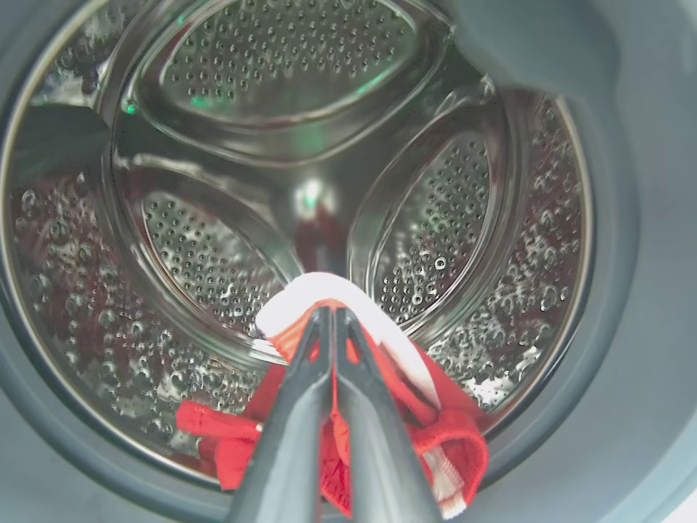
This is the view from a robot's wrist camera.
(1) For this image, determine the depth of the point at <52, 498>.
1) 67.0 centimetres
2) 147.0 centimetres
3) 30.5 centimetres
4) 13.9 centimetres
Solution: 4
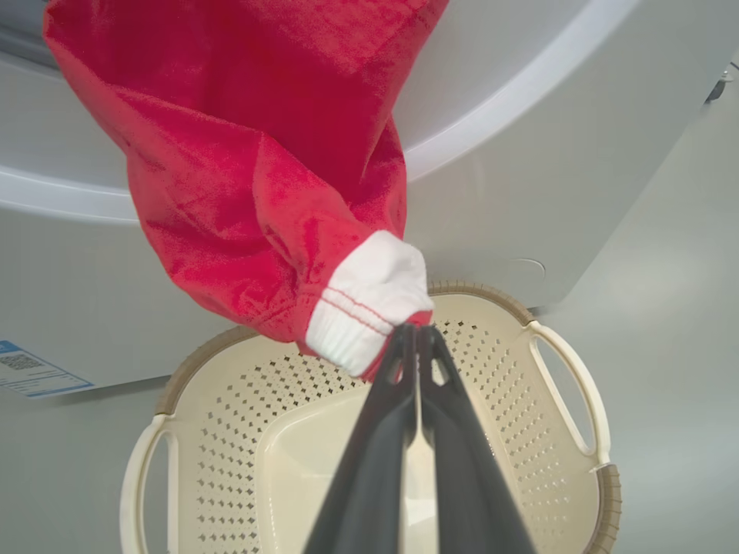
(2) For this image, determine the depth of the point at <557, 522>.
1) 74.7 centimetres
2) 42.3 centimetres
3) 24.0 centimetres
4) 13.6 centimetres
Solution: 3
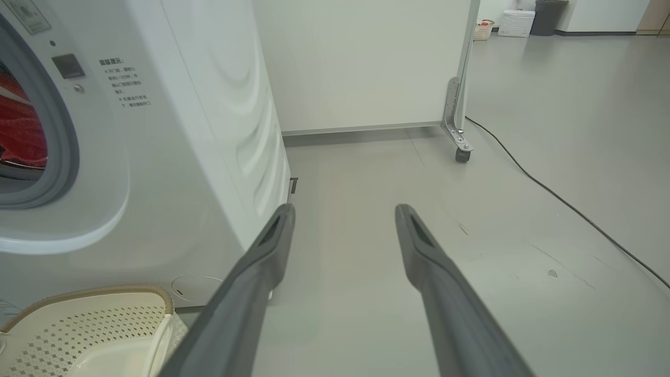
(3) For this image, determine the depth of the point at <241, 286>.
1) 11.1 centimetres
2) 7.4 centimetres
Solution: 2
